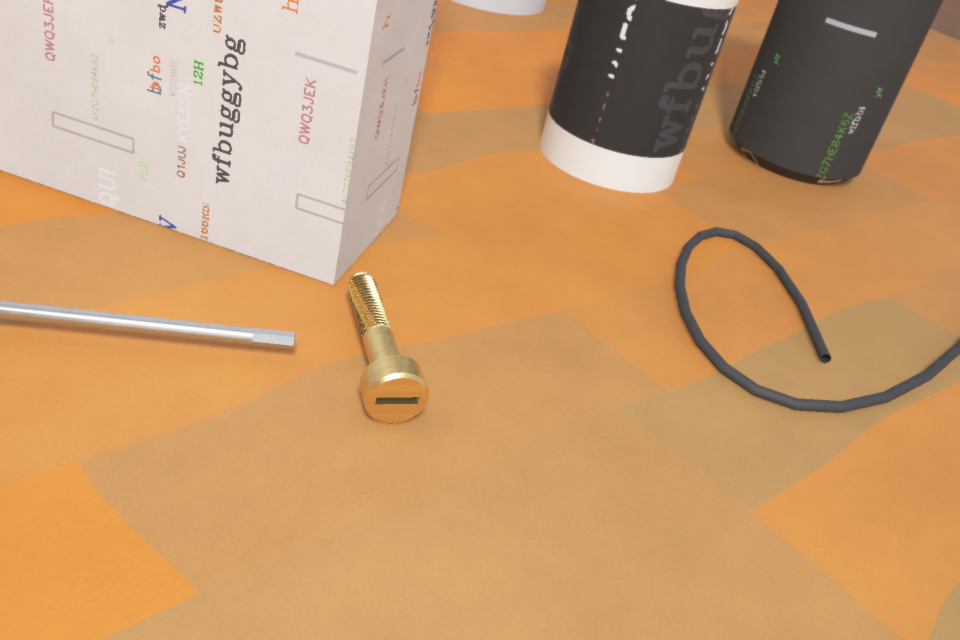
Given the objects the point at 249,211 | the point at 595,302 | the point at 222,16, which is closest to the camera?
the point at 222,16

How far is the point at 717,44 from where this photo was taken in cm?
34.1

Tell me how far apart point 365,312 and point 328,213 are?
0.03 meters

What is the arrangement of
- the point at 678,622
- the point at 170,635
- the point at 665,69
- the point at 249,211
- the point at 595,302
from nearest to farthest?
the point at 170,635
the point at 678,622
the point at 249,211
the point at 595,302
the point at 665,69

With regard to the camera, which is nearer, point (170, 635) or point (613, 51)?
point (170, 635)

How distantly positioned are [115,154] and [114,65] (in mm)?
26

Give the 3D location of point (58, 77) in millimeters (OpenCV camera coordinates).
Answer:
(-114, -66, 252)

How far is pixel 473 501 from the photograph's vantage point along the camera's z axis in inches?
8.00

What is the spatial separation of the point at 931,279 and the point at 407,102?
21.6cm

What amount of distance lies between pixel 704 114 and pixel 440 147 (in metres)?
0.17

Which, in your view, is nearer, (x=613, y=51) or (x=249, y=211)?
(x=249, y=211)

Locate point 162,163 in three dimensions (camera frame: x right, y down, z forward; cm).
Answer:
(-8.8, -4.3, 25.7)

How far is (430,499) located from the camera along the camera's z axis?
7.91 inches

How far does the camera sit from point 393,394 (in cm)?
21.3

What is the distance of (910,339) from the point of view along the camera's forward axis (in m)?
0.31

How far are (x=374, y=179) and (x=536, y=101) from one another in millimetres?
180

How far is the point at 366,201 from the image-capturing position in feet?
0.87

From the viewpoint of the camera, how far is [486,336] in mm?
258

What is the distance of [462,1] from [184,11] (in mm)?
325

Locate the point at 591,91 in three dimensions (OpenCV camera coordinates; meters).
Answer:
(0.042, -0.085, 0.346)

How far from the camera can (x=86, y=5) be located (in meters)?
0.24

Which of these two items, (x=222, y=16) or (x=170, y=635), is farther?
(x=222, y=16)

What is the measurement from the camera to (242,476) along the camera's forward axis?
195 millimetres
